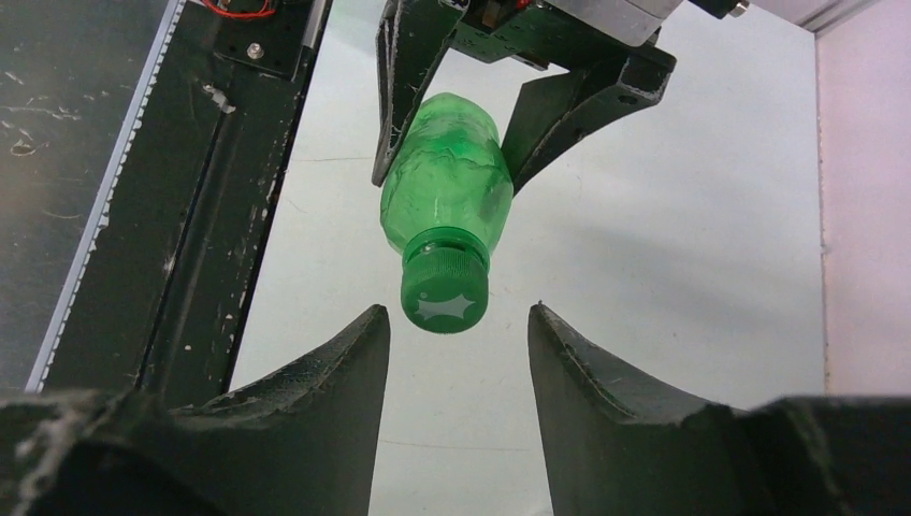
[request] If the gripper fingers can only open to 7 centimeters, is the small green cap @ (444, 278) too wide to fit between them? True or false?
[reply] False.
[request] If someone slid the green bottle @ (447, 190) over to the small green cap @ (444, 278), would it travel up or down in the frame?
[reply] Down.
